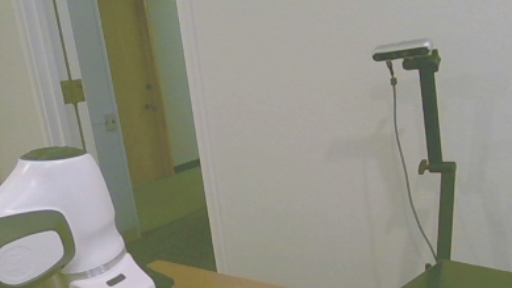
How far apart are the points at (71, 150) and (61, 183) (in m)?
0.042
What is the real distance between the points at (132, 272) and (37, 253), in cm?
11.4
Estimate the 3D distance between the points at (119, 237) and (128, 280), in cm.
5.6
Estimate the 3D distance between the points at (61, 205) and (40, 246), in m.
0.049
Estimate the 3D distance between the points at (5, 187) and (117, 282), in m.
0.154
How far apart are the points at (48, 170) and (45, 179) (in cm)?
1.0
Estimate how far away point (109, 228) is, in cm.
58.8
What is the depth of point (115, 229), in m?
0.602
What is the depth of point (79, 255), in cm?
56.8
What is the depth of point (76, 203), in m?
0.551
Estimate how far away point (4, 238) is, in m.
0.492
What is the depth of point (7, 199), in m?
0.518
